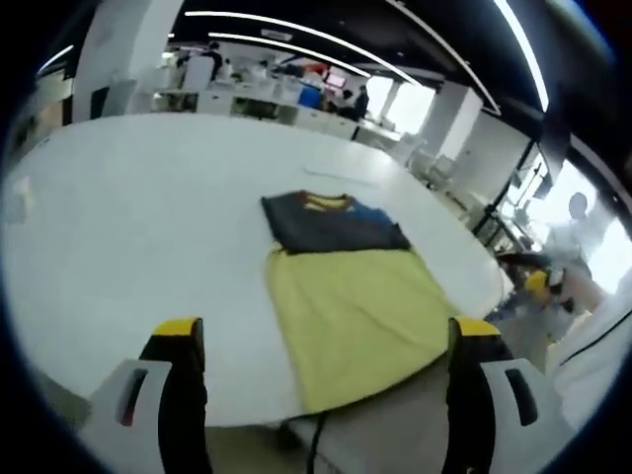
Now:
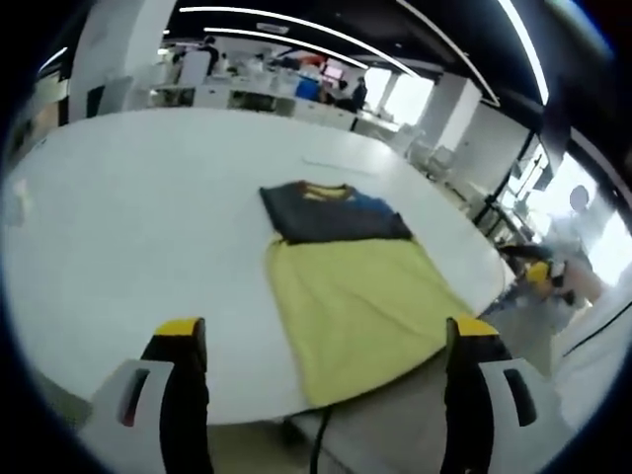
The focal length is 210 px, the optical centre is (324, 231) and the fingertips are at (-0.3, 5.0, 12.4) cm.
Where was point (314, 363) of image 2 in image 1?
[312, 370]
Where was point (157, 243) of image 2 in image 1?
[159, 247]
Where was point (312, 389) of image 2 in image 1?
[309, 394]
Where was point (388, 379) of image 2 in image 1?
[387, 385]
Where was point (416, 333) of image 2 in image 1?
[414, 343]
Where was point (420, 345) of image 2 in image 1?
[418, 354]
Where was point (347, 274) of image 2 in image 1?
[345, 283]
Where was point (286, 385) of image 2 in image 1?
[283, 390]
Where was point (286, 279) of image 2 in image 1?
[285, 288]
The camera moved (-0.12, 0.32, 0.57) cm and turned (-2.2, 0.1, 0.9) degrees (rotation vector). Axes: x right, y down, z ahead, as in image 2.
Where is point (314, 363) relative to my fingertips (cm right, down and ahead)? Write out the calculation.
Match in image 1: (312, 370)
Lens distortion: too large to triangulate
Depth by eye ≈ 20.1 cm
Right of the camera ≈ -1.1 cm
Down from the camera ≈ 14.8 cm
Offset = (right, down, depth) - fingertips = (-1.1, 14.8, 20.1) - (-0.3, 5.0, 12.4) = (-0.8, 9.8, 7.7) cm
Between the fingers? no
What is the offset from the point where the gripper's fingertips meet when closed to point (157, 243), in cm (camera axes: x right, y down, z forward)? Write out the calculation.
Match in image 1: (159, 247)
Lens distortion: too large to triangulate
Depth by eye ≈ 23.6 cm
Right of the camera ≈ -24.6 cm
Down from the camera ≈ 1.7 cm
Offset = (right, down, depth) - fingertips = (-24.6, 1.7, 23.6) - (-0.3, 5.0, 12.4) = (-24.3, -3.3, 11.2) cm
Between the fingers? no
